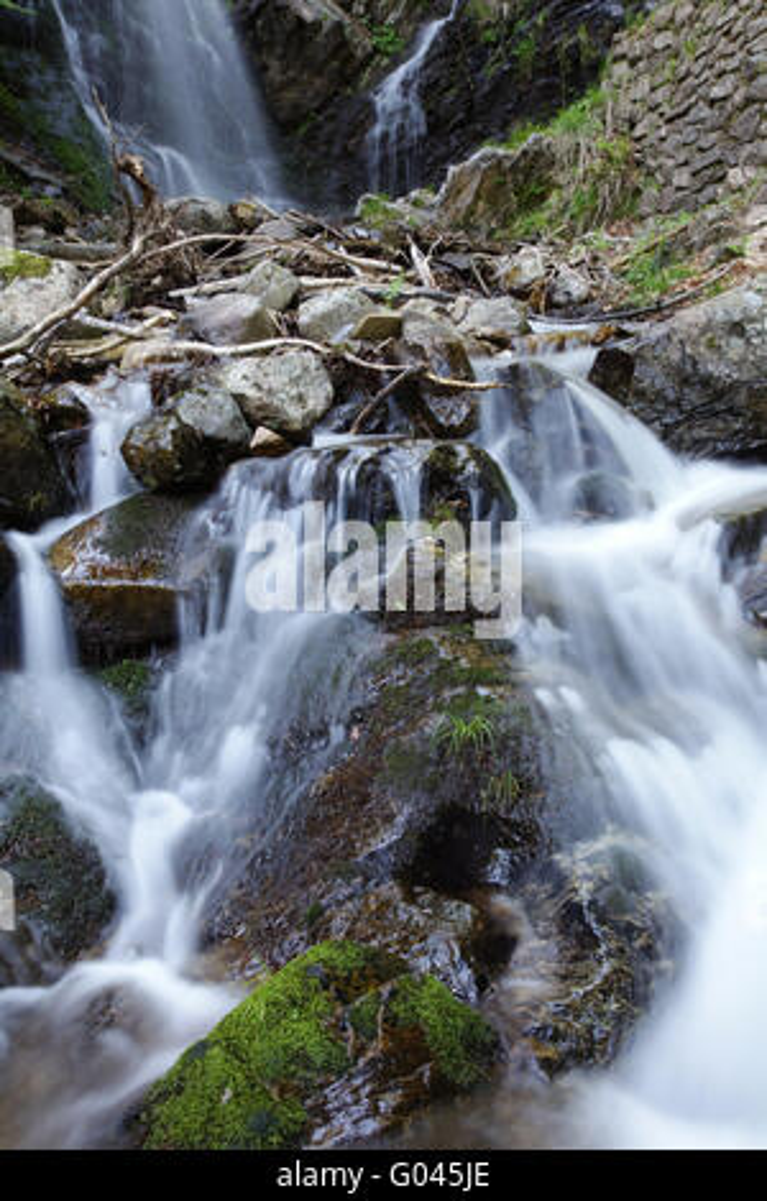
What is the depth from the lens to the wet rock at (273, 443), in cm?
475.0
